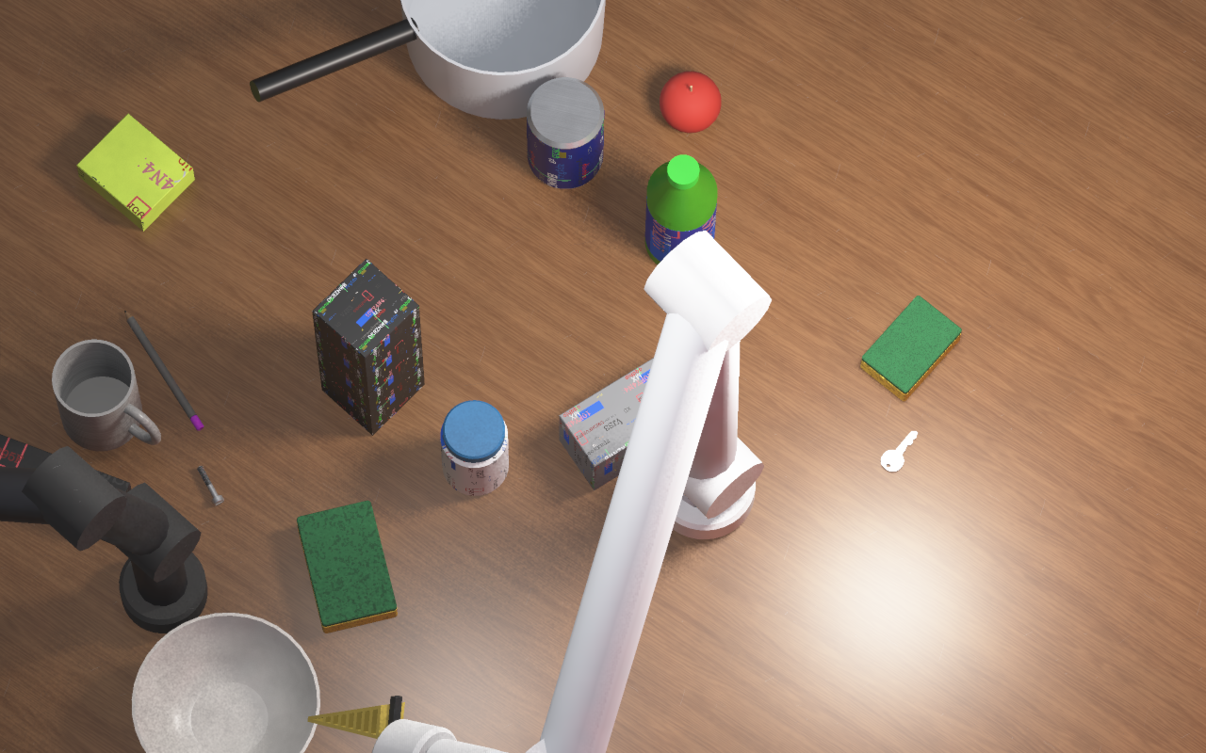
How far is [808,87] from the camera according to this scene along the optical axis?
5.21 meters

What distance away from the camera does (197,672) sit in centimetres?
498.5

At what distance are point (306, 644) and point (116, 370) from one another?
0.32 m

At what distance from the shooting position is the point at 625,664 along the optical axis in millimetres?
4538

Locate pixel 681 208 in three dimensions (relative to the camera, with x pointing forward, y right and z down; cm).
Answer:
(500.8, 7.4, -15.8)

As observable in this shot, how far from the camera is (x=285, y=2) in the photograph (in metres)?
5.23

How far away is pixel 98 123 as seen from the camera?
5187mm

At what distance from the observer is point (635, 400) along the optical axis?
5017 mm

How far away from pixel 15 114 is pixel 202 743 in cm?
66.6

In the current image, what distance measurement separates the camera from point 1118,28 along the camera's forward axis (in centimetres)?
522.9

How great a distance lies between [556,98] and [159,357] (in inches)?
17.81

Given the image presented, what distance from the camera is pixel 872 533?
16.564ft

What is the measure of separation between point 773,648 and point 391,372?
44.2 centimetres

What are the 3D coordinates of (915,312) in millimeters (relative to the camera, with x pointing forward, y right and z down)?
(5096, 298, -62)

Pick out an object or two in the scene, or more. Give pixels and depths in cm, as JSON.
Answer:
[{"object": "can", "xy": [565, 133], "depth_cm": 506.8}, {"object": "jar", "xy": [474, 448], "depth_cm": 496.2}]
